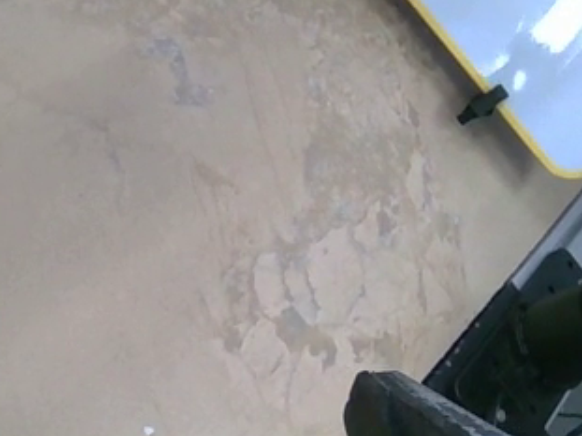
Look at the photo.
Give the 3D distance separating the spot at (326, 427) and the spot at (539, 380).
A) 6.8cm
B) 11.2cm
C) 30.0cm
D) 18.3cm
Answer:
D)
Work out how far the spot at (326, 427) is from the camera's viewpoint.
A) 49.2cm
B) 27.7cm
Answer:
A)
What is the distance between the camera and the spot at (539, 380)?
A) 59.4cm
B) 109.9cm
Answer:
A)
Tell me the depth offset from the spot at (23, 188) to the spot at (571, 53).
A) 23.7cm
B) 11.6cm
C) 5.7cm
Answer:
A)
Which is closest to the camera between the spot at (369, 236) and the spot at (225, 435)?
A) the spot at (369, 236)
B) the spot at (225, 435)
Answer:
B)
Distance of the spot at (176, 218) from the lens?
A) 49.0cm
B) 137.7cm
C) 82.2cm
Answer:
A)
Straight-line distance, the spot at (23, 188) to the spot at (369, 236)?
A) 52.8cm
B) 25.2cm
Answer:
B)
